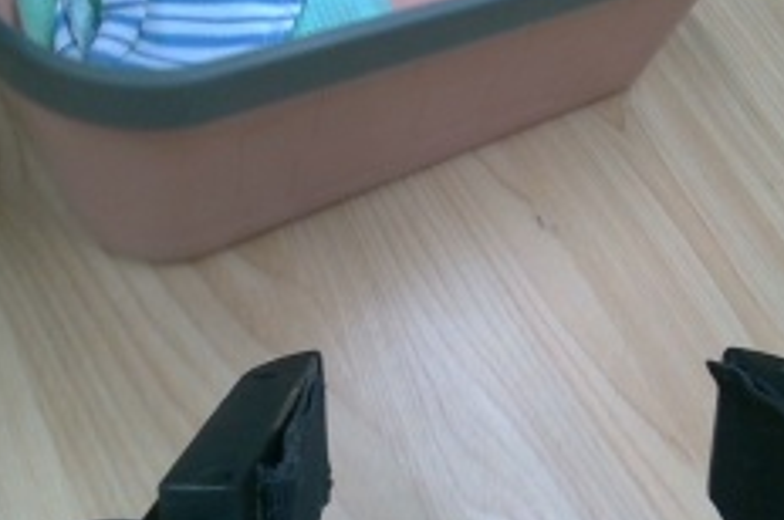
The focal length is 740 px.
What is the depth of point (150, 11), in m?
0.237
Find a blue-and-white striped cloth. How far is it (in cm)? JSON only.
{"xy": [204, 5], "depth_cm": 24.6}
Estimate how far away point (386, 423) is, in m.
0.232
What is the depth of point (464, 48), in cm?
21.4
